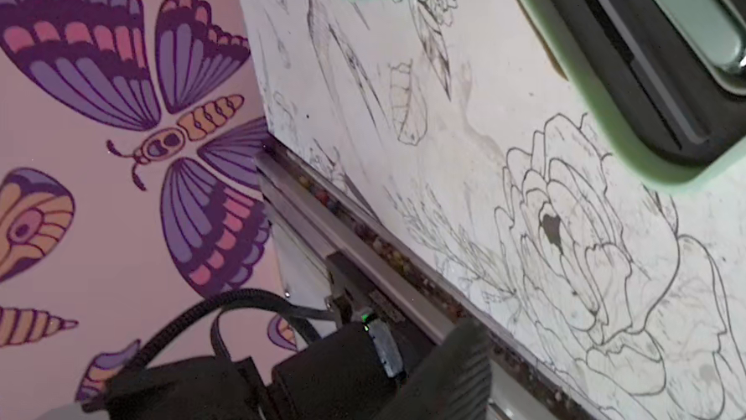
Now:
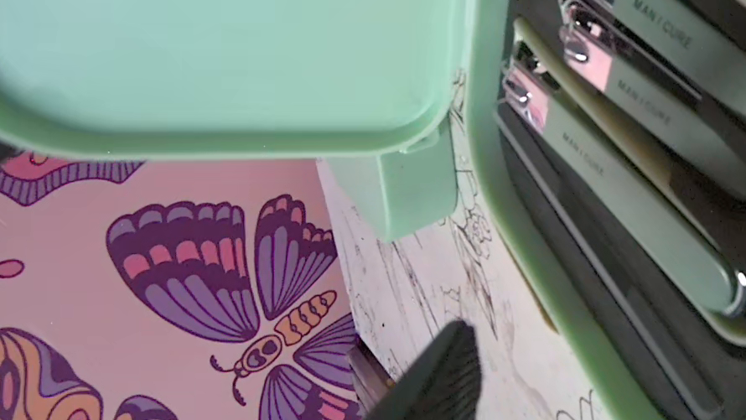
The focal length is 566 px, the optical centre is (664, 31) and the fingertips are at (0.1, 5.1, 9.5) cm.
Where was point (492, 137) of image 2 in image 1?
out of view
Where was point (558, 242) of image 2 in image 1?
[568, 5]
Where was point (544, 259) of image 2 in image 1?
[551, 16]
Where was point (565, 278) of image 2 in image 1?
[569, 35]
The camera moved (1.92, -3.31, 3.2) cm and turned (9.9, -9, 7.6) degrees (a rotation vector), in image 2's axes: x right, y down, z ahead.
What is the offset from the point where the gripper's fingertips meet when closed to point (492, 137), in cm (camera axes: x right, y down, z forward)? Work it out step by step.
In image 1: out of view, so can't triangulate
Estimated depth ≈ 14.8 cm
Right of the camera ≈ -4.5 cm
Down from the camera ≈ 2.6 cm
Offset = (right, down, depth) - fingertips = (-4.5, 2.6, 14.8) - (0.1, 5.1, 9.5) = (-4.6, -2.5, 5.3) cm
Would closing now pinch that exact spot? no
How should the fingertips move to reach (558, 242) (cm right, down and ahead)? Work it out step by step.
In image 1: (568, 5)
Lens distortion: small, but non-square pixels can throw off triangulation
Estimated depth ≈ 13.8 cm
Right of the camera ≈ -2.6 cm
Down from the camera ≈ 4.8 cm
Offset = (right, down, depth) - fingertips = (-2.6, 4.8, 13.8) - (0.1, 5.1, 9.5) = (-2.7, -0.3, 4.3) cm
Would closing now pinch that exact spot? no
